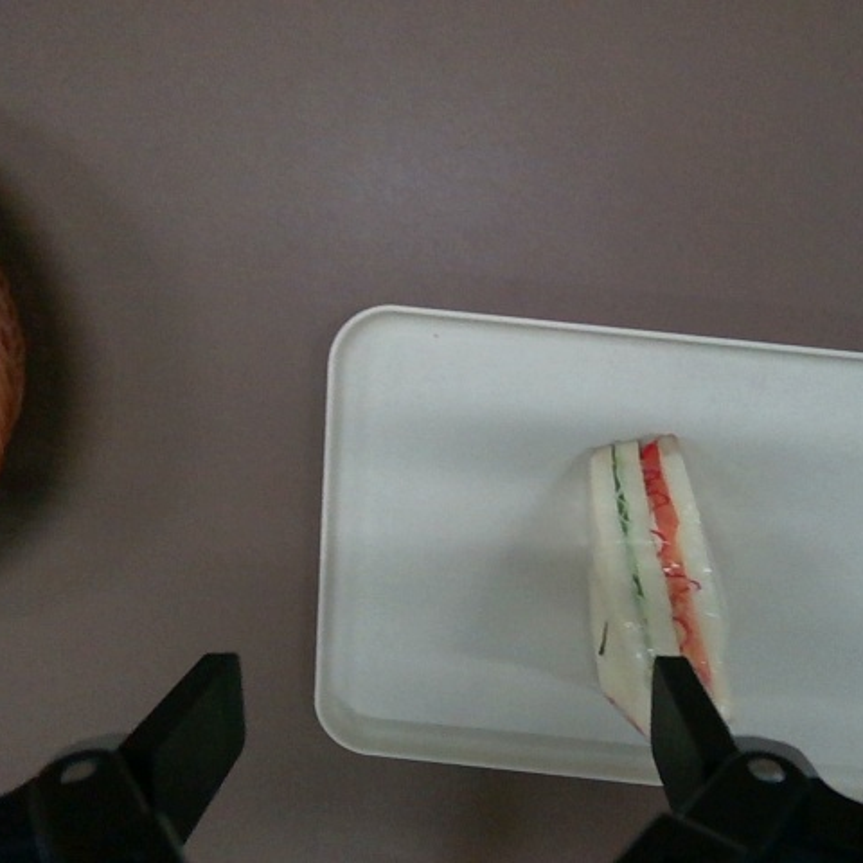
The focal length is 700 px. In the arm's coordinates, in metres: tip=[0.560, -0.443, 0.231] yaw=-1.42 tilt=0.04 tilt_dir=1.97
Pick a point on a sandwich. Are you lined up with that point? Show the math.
Sandwich: at (653, 576)
Where the gripper would land: (497, 462)
Gap right in the image ≈ 0.077 m
Gap up in the image ≈ -0.043 m
Image right, in the arm's axes = (cos(yaw), sin(yaw)) = (cos(-1.42), sin(-1.42)) = (0.150, -0.989)
Image up, in the arm's axes = (-sin(yaw), cos(yaw)) = (0.989, 0.150)
Move = gap right * image right + gap up * image up = 0.077 * (0.150, -0.989) + (-0.043) * (0.989, 0.150) = (-0.031, -0.083) m
Target = tip + move = (0.560, -0.443) + (-0.031, -0.083) = (0.529, -0.526) m
Length of the move = sqrt((-0.031)^2 + (-0.083)^2) = 0.089 m
Lined up (within 0.02 m)? 0.089 >= 0.02, so no
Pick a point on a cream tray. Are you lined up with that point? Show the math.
Cream tray: at (446, 468)
Where the gripper would land: (497, 462)
Gap right in the image ≈ -0.028 m
Gap up in the image ≈ -0.003 m
Image right, in the arm's axes = (cos(yaw), sin(yaw)) = (cos(-1.42), sin(-1.42)) = (0.150, -0.989)
Image up, in the arm's axes = (-sin(yaw), cos(yaw)) = (0.989, 0.150)
Move = gap right * image right + gap up * image up = -0.028 * (0.150, -0.989) + (-0.003) * (0.989, 0.150) = (-0.007, 0.027) m
Target = tip + move = (0.560, -0.443) + (-0.007, 0.027) = (0.553, -0.416) m
Length of the move = sqrt((-0.007)^2 + 0.027^2) = 0.028 m
Lined up (within 0.02 m)? 0.028 >= 0.02, so no
